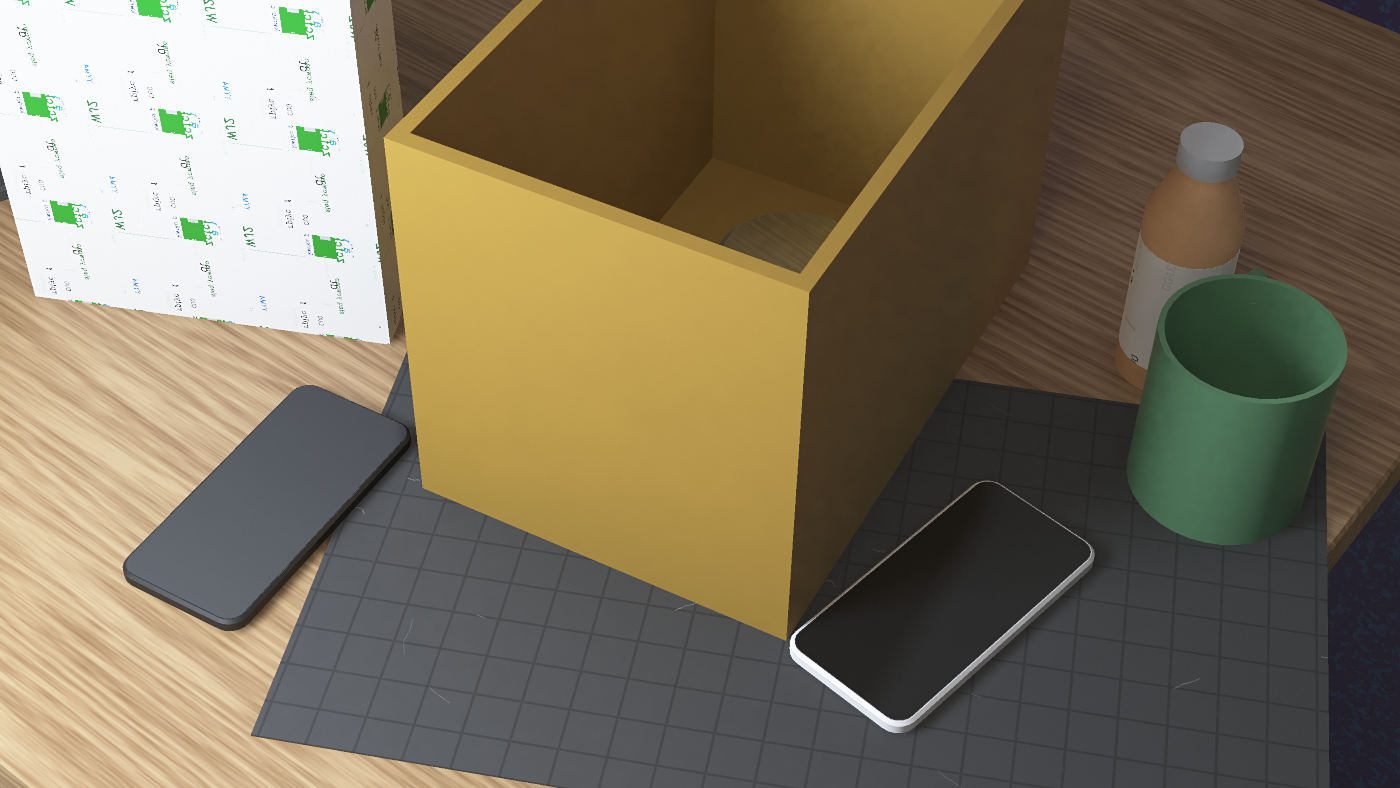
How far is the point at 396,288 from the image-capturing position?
116.6 cm

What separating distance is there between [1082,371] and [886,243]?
24.8 centimetres

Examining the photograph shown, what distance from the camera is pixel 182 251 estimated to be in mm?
1147

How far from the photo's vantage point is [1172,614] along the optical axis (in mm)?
1047

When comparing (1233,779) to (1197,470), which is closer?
(1233,779)

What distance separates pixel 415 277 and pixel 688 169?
293mm

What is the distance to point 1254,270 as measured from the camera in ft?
3.591

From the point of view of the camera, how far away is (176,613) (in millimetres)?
1041

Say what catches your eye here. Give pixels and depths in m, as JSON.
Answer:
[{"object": "phone", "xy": [267, 507], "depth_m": 1.076}]

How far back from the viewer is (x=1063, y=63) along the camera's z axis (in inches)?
53.13

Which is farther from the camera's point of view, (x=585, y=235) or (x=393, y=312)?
(x=393, y=312)

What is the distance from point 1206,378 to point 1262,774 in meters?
0.220

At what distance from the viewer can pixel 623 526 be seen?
1.037 metres

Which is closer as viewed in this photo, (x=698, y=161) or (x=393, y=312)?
(x=393, y=312)

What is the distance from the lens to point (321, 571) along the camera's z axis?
1059 mm

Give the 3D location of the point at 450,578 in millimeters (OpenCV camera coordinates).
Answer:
(-118, 88, 1057)

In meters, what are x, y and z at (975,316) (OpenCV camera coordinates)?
(0.142, -0.040, 1.151)

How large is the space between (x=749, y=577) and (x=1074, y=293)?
296 millimetres
